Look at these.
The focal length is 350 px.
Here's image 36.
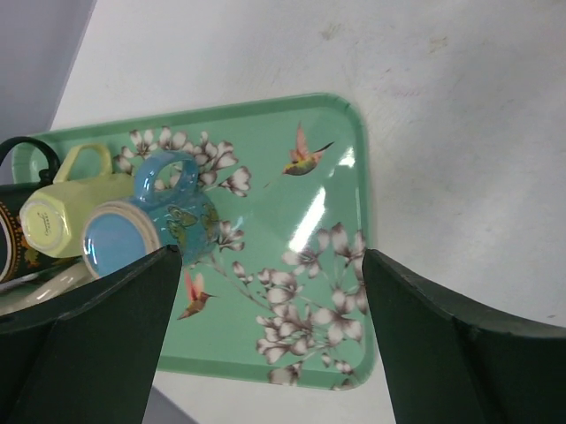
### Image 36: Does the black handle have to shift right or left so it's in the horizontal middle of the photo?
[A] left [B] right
B

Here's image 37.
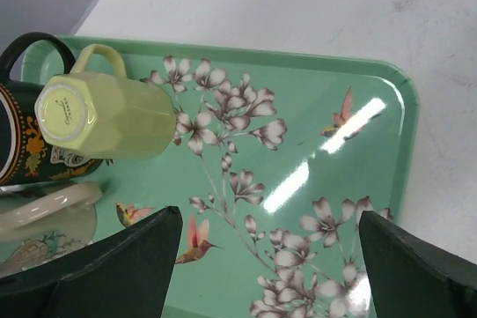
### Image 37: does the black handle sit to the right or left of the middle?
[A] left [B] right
A

